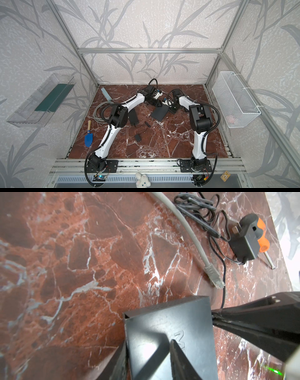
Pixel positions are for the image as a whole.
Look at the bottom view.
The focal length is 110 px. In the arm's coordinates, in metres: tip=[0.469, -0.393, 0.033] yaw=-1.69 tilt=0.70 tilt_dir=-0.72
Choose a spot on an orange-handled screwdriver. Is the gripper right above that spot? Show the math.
Orange-handled screwdriver: pixel (263, 236)
Going straight down, the gripper lands at: (148, 346)
Error right in the picture ≈ 0.240 m
Error up in the picture ≈ 0.149 m
Picture right, in the arm's axes = (cos(yaw), sin(yaw)) = (cos(-1.69), sin(-1.69)) = (-0.119, -0.993)
Picture up, in the arm's axes = (-sin(yaw), cos(yaw)) = (0.993, -0.119)
Move = error right × picture right + error up × picture up = 0.240 × (-0.119, -0.993) + 0.149 × (0.993, -0.119) = (0.119, -0.256) m
Goal = tip + move = (0.469, -0.393) + (0.119, -0.256) = (0.588, -0.649) m
Distance to move = √(0.119² + (-0.256)²) = 0.282 m
Lined up (within 0.02 m)? 0.282 ≥ 0.02, so no
